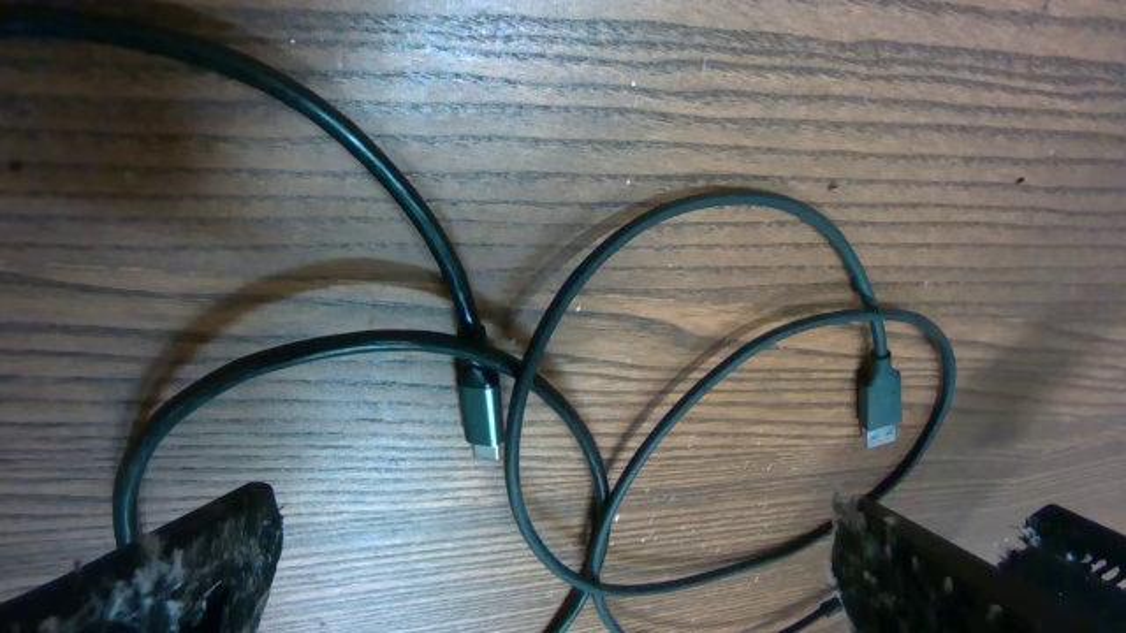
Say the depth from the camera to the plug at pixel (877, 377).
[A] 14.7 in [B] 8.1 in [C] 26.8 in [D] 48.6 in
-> [B] 8.1 in
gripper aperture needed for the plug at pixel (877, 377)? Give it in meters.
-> 0.017 m.
